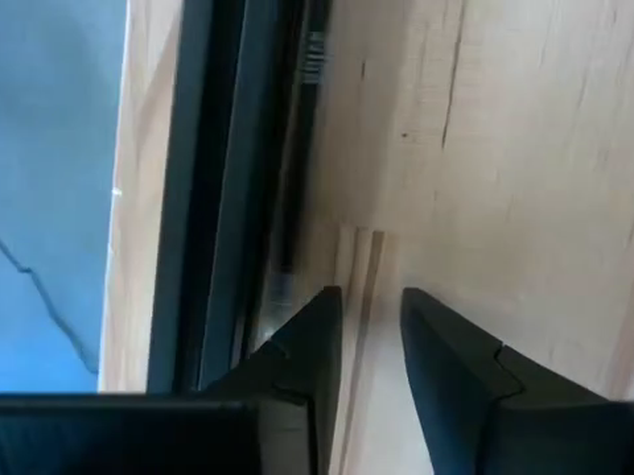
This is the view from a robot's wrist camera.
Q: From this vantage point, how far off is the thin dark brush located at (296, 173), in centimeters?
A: Maybe 9.5 centimeters.
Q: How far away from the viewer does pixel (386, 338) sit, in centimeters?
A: Roughly 9.6 centimeters.
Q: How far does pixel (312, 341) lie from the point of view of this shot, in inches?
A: Its depth is about 3.0 inches.
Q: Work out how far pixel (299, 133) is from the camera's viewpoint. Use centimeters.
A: About 9.3 centimeters from the camera.
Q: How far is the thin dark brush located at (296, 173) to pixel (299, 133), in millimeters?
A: Roughly 9 millimeters in a straight line.
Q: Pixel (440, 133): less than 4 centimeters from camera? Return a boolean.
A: false
